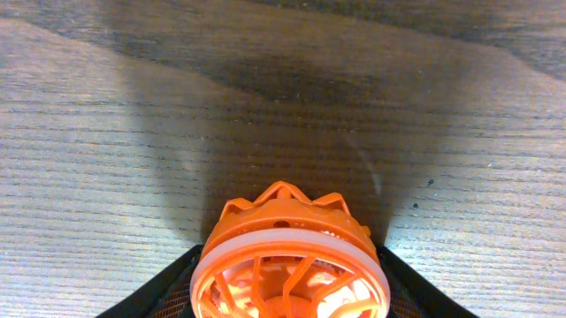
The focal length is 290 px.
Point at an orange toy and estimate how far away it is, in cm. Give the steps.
Location: (287, 266)
Opposite edges: (203, 249), (375, 249)
Size in the image = 375 - 203 = 172 px
Physical size ~ 4.3 cm
Distance from the camera = focal length * physical size / size in the image = 290 * 4.3 / 172 = 7.2 cm
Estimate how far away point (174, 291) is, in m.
0.068
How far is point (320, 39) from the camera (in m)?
0.061
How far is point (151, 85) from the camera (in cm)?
6.7
